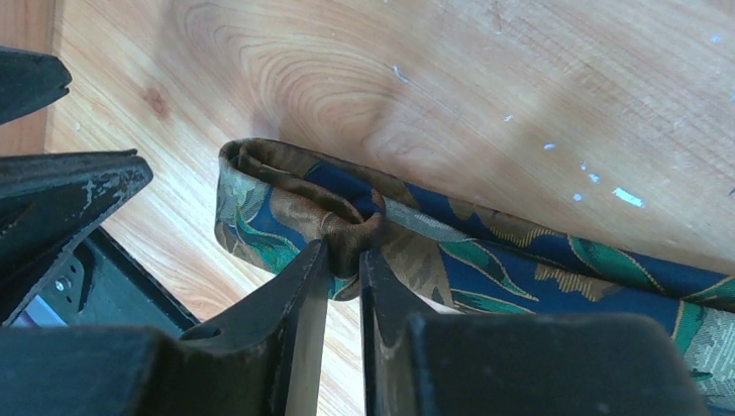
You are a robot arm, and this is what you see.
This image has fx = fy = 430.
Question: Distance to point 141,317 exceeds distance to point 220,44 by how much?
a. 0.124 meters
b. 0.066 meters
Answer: a. 0.124 meters

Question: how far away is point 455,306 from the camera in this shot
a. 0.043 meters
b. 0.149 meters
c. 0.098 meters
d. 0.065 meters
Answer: b. 0.149 meters

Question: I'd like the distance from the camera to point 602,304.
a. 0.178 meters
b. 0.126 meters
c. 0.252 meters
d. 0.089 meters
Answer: b. 0.126 meters

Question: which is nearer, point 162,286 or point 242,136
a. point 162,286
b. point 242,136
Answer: b. point 242,136

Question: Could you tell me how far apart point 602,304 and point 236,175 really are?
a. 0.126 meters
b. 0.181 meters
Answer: a. 0.126 meters

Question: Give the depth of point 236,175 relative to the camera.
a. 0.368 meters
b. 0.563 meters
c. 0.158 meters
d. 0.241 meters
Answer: c. 0.158 meters

